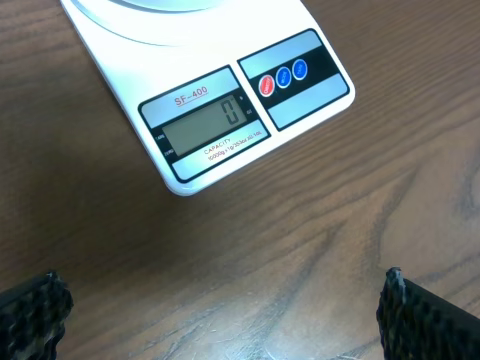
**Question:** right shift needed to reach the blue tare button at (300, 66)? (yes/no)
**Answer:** Yes.

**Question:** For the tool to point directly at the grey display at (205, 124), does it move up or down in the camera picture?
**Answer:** up

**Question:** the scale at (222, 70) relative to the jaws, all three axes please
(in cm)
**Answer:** 0.2 left, then 4.4 up, then 15.1 forward

